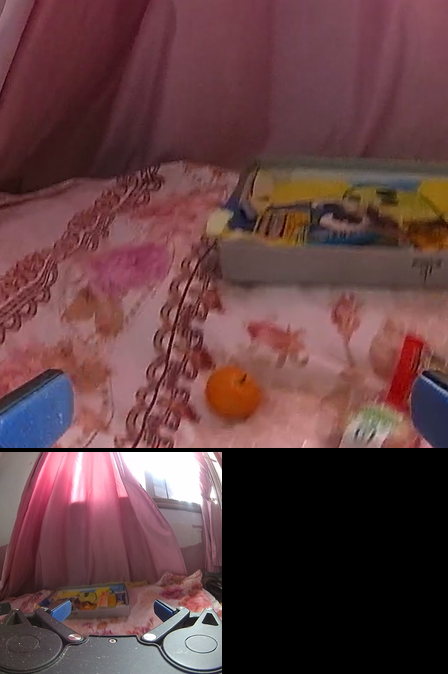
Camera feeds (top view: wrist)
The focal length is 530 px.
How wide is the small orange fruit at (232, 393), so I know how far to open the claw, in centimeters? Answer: roughly 4.2 cm
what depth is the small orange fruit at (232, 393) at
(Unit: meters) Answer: roughly 0.356 m
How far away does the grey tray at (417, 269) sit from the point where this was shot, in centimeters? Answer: roughly 41.3 cm
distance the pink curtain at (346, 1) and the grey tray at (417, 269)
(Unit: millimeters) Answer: roughly 464 mm
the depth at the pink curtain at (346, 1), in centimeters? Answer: roughly 69.3 cm
